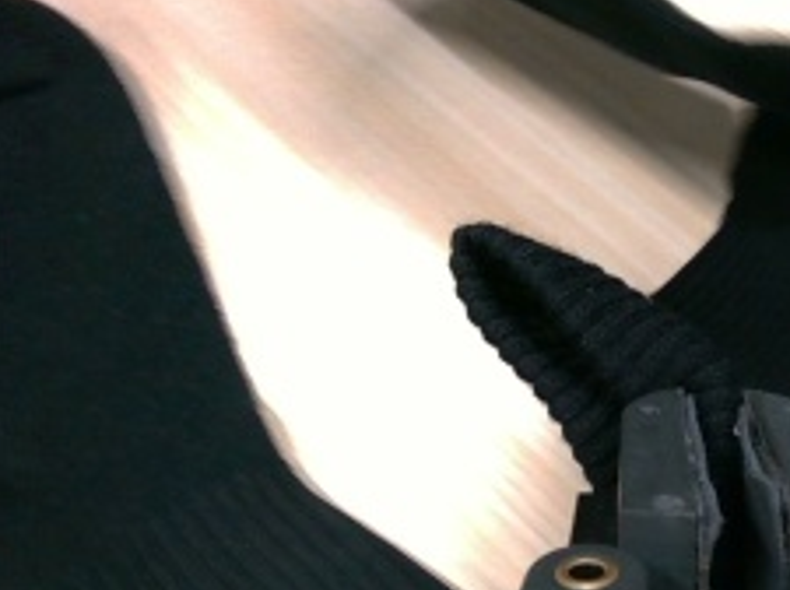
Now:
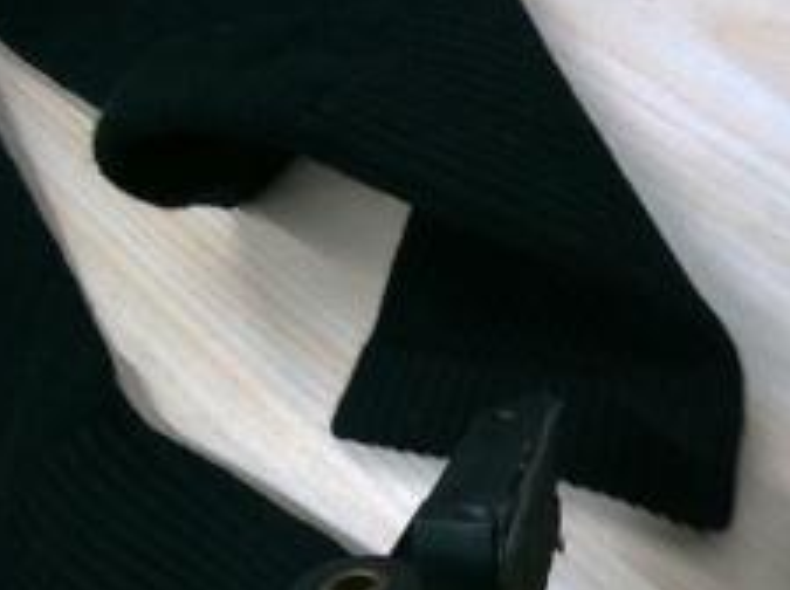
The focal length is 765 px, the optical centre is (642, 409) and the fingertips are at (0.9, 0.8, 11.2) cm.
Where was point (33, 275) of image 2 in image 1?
[174, 296]
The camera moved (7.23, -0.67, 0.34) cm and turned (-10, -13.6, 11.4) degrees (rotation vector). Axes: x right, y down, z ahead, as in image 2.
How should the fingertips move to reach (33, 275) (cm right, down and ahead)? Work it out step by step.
In image 1: (174, 296)
Lens distortion: small
Without the rotation = (174, 296) rotated by (10, 13.6, -11.4) degrees = (361, 247)
Parallax in x = 361 - 33 = 328 px
Pixels from centre = 361 - 642 = -281 px
Depth = (focal length × move right - pixels from centre × move ahead) / parallax = (765 × 7.23 - (-281) × 0.34) / 328 = (5530.95 - (-95.54)) / 328 = 5626.49 / 328 = 17.2 cm
Right of the camera ≈ -13.9 cm
Down from the camera ≈ -3.0 cm
Offset = (right, down, depth) - fingertips = (-13.9, -3.0, 17.2) - (0.9, 0.8, 11.2) = (-14.8, -3.8, 6.0) cm
Between the fingers? no
